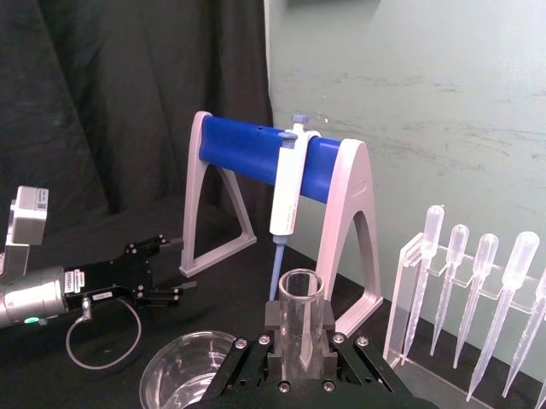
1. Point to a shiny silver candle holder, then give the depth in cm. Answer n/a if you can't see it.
n/a
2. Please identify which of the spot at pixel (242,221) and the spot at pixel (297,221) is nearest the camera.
the spot at pixel (242,221)
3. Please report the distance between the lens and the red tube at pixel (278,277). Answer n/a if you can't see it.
n/a
